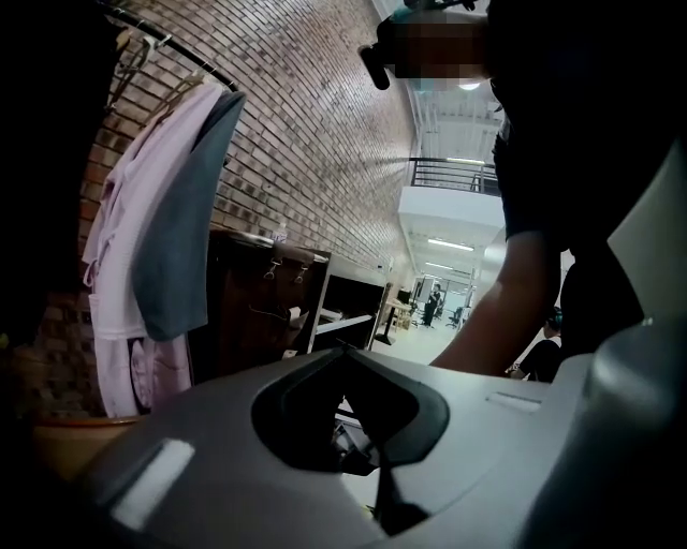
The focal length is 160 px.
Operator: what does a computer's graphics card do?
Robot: it handles the processing needed to draw images and video on a screen.
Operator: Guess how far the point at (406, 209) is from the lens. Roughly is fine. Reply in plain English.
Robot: Approximately 2.9 m.
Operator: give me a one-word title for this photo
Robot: workspace
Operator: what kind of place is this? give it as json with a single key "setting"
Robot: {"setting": "large indoor room with a high ceiling"}
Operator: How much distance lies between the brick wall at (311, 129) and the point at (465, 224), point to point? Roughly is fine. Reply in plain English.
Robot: 3.0 m or so.
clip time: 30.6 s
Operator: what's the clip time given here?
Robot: the clip time is 30.6 s.
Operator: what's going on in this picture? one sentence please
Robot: a gripper's camera looks out over a big indoor space with clothes hanging on a rail, dark furniture against the wall, and a person in dark clothing close by on the right.
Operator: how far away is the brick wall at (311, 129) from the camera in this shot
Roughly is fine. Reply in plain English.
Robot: The camera is 0.9 m from the brick wall at (311, 129).
